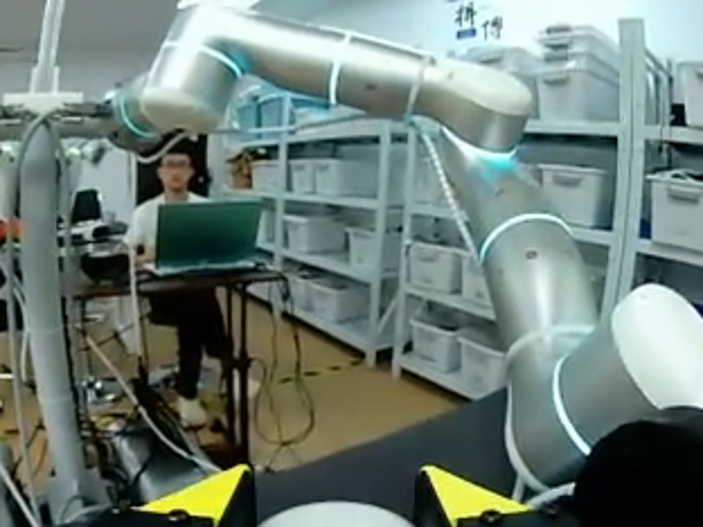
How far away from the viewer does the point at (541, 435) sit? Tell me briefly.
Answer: It's about 0.30 m away.
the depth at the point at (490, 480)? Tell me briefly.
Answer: I'd say 0.45 m.
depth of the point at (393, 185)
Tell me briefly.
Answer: 2.59 m or so.
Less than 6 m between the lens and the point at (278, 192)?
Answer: Yep.
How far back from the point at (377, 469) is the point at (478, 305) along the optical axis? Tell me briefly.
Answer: Around 1.56 m, I think.
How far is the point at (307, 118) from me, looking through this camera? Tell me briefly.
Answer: Its depth is about 3.13 m.
